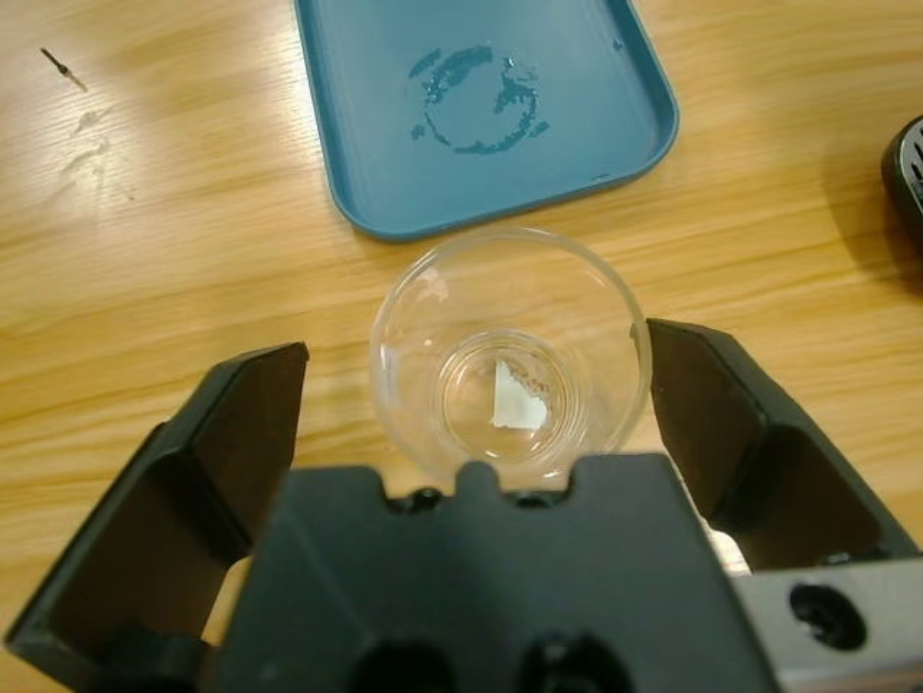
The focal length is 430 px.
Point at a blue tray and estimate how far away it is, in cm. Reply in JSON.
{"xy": [466, 111], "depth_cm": 22.1}
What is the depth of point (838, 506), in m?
0.063
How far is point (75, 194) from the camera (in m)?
0.230
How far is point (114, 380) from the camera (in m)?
0.204
